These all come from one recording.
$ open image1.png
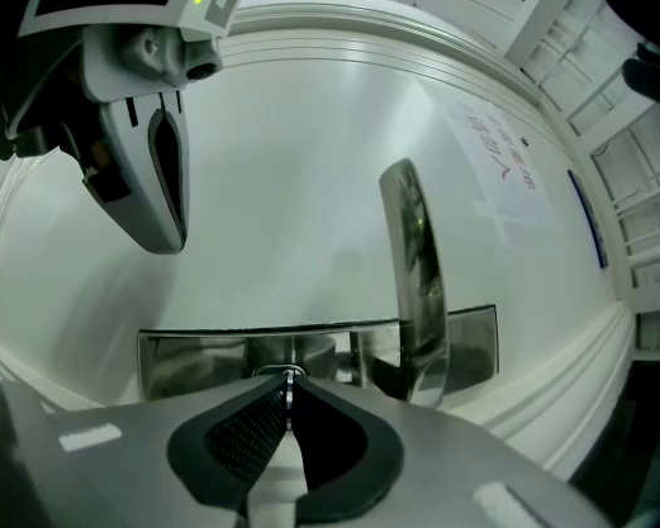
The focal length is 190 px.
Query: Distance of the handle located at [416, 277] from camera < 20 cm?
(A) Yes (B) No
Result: A
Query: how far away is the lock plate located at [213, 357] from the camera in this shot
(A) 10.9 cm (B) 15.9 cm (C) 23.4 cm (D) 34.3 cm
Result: A
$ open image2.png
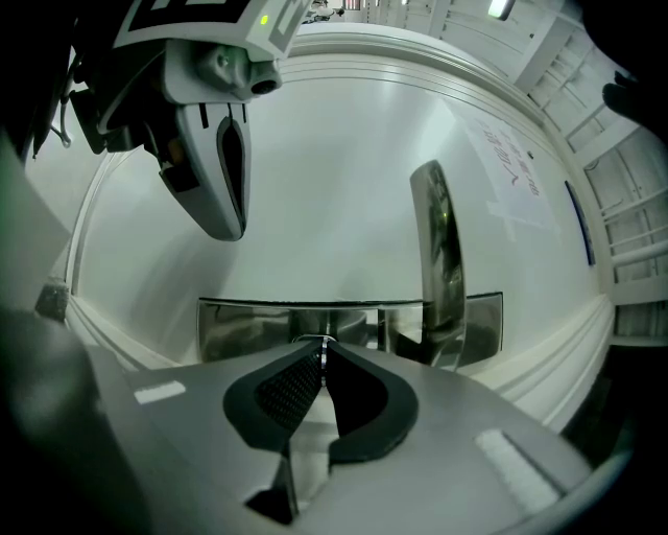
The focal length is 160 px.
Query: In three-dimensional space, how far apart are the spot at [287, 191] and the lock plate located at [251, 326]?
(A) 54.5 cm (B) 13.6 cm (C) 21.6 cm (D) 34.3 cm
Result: B
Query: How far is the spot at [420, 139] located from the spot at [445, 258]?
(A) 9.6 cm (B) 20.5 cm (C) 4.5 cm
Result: B
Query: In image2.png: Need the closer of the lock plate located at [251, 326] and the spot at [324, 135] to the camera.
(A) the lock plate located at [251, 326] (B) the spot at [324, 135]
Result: A
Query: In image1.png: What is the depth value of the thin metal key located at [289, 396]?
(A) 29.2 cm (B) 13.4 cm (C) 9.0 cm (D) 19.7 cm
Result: C
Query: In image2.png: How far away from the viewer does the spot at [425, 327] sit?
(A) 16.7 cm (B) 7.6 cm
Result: B
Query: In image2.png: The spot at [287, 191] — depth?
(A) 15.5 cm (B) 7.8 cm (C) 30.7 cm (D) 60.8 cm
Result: A
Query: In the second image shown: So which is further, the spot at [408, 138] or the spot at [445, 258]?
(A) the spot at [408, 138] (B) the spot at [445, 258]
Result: A
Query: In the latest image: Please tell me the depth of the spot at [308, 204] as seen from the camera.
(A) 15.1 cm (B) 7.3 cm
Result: A
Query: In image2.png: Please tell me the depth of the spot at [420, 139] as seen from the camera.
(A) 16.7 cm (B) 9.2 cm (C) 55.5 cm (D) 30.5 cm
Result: A
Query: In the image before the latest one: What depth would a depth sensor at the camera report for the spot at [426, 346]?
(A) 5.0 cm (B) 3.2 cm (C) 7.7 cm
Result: C
